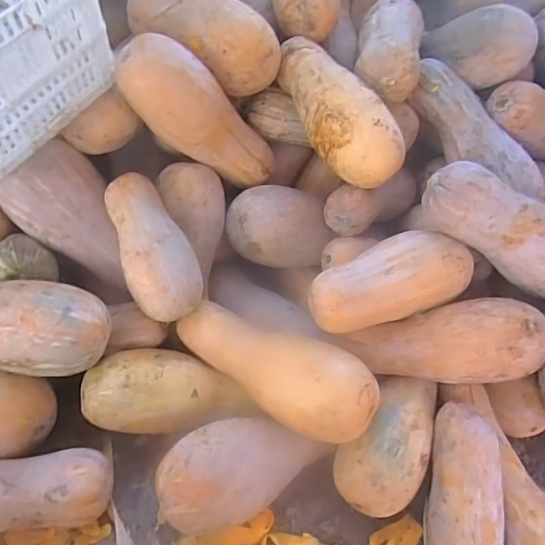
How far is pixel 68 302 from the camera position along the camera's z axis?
2.312 ft

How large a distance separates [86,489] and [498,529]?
62.1 cm

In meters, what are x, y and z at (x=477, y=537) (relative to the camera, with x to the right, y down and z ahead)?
(0.299, 0.387, 0.670)

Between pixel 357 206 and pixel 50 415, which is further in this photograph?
pixel 357 206

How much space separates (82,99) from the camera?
78.1cm

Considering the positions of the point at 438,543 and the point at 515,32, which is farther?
the point at 515,32

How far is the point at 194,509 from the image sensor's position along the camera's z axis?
64.5 centimetres

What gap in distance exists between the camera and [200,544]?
72.0 cm

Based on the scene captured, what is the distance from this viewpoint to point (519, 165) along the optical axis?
887mm

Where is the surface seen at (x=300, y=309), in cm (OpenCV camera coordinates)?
(5.5, 7.4, 90.5)

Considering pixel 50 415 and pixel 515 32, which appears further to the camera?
pixel 515 32

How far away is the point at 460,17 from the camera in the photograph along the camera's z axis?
0.97 metres

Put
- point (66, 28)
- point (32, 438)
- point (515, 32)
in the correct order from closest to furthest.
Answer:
1. point (66, 28)
2. point (32, 438)
3. point (515, 32)

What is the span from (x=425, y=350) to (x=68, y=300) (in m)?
0.57

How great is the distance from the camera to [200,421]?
782 millimetres

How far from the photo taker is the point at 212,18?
0.81 m

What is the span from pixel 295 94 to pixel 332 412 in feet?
1.95

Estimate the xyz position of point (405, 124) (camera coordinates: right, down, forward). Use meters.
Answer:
(0.279, -0.311, 0.961)

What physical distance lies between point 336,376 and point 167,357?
306 mm

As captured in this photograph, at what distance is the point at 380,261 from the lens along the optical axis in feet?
2.47

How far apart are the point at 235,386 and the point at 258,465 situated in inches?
6.38

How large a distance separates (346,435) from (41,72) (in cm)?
69.7

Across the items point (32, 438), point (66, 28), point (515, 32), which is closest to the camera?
point (66, 28)
